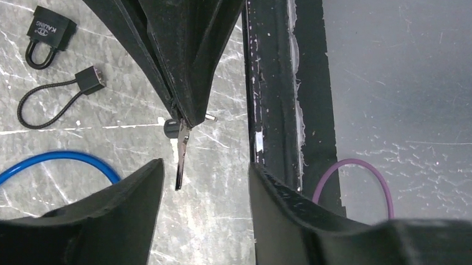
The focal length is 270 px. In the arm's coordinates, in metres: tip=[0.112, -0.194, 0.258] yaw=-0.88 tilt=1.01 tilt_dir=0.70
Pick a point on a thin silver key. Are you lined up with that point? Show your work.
Thin silver key: pixel (183, 138)
Spot straight below the gripper: (216, 167)
Offset right in the image ≈ -0.013 m
Offset up in the image ≈ 0.016 m
Image right, in the arm's axes = (cos(yaw), sin(yaw)) = (cos(-0.88), sin(-0.88)) = (0.637, -0.771)
Image up, in the arm's axes = (-sin(yaw), cos(yaw)) = (0.771, 0.637)
Move = offset right × image right + offset up × image up = -0.013 × (0.637, -0.771) + 0.016 × (0.771, 0.637) = (0.004, 0.020) m
Target = tip + move = (0.112, -0.194) + (0.004, 0.020) = (0.116, -0.174) m
Distance to move = √(0.004² + 0.020²) = 0.02040 m
Lined up (within 0.02 m)? 0.02040 ≥ 0.02, so no
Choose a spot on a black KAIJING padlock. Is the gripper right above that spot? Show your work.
Black KAIJING padlock: pixel (53, 29)
Spot straight below the gripper: (216, 167)
Offset right in the image ≈ -0.240 m
Offset up in the image ≈ 0.198 m
Image right, in the arm's axes = (cos(yaw), sin(yaw)) = (cos(-0.88), sin(-0.88)) = (0.637, -0.771)
Image up, in the arm's axes = (-sin(yaw), cos(yaw)) = (0.771, 0.637)
Move = offset right × image right + offset up × image up = -0.240 × (0.637, -0.771) + 0.198 × (0.771, 0.637) = (0.000, 0.311) m
Target = tip + move = (0.112, -0.194) + (0.000, 0.311) = (0.112, 0.117) m
Distance to move = √(0.000² + 0.311²) = 0.311 m
Lined up (within 0.02 m)? 0.311 ≥ 0.02, so no
